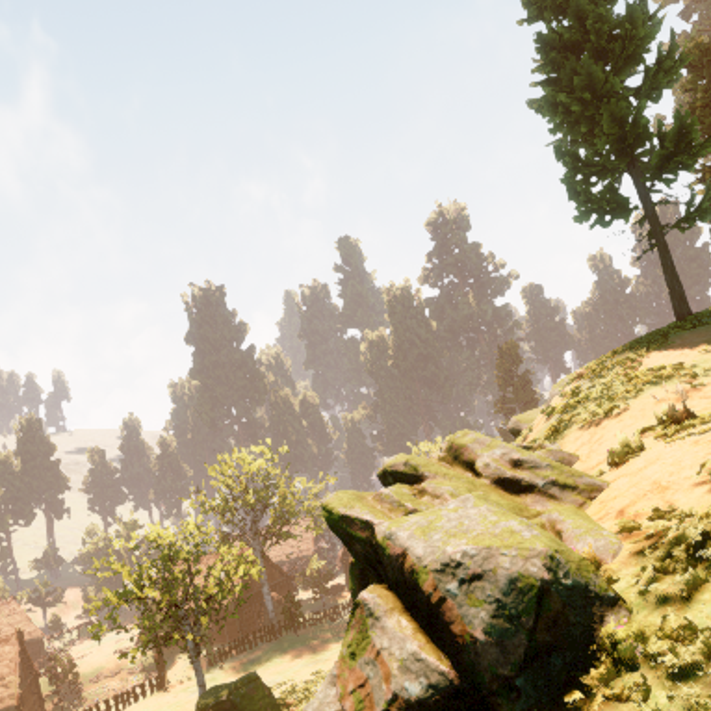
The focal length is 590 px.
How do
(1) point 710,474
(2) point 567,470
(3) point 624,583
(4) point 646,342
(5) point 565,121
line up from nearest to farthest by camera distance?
(3) point 624,583 → (1) point 710,474 → (2) point 567,470 → (4) point 646,342 → (5) point 565,121

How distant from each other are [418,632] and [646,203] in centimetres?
1877

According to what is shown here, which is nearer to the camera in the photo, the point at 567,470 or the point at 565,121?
the point at 567,470

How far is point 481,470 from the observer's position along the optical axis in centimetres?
905

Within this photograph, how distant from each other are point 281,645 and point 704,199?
41.3 meters

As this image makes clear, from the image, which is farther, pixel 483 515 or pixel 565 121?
pixel 565 121

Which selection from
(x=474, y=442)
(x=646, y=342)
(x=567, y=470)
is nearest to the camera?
(x=567, y=470)

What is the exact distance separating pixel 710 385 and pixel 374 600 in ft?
33.6

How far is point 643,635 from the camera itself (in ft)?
14.8

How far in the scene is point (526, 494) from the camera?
8524 millimetres

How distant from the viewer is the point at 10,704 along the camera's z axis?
131 feet

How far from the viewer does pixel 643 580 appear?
5.16m

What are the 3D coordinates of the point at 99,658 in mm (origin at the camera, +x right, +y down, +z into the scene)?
(-27084, 32337, 59740)

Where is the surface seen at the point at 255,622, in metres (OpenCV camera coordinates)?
(-9.48, 25.69, 53.94)

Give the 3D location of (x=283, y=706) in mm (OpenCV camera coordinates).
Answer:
(-3157, 15530, 24502)

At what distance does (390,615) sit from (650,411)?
9260mm

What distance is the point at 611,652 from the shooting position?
4.41 m

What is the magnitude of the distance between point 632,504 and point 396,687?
3.67m

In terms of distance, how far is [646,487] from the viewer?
7.04 metres

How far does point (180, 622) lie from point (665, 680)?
26395 millimetres

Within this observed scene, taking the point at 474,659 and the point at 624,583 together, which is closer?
the point at 474,659

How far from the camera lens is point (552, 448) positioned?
12761mm

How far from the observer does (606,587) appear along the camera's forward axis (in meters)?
4.99
